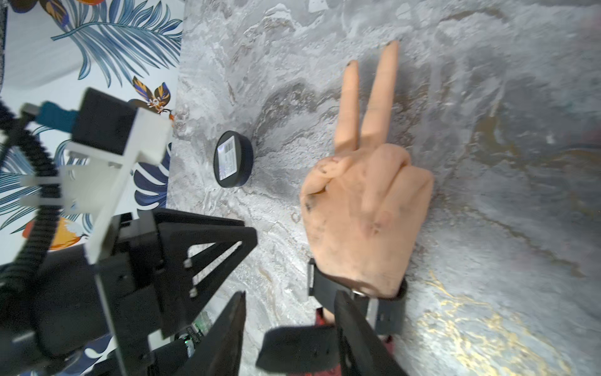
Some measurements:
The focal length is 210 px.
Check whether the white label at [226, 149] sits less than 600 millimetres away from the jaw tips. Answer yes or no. yes
